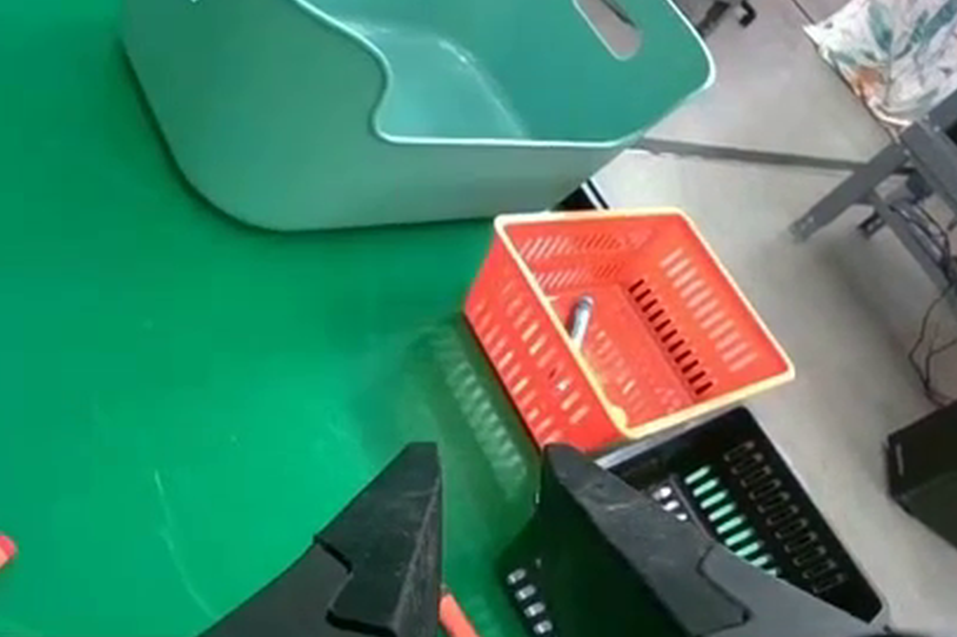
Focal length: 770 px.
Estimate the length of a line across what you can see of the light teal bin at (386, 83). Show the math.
Real size ≈ 27.7 cm
Edge pixels: (142, 84), (706, 84)
Size in the image = 706 - 142 = 564 px
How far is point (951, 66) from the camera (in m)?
3.69
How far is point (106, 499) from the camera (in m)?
0.24
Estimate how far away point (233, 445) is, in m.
0.28
